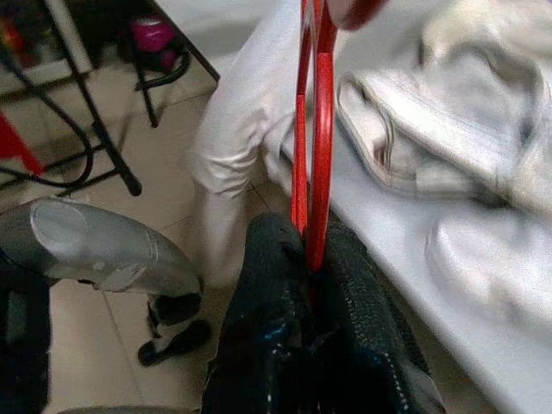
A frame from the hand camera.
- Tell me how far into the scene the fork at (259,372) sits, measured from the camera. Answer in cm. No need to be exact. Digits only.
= Not in the image
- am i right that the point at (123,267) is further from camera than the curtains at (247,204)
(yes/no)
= No curtains in this image
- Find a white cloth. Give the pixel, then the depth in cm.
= (236,130), 37 cm
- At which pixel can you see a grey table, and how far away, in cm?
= (483,345), 24 cm
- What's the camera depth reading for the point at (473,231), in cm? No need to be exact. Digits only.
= 28
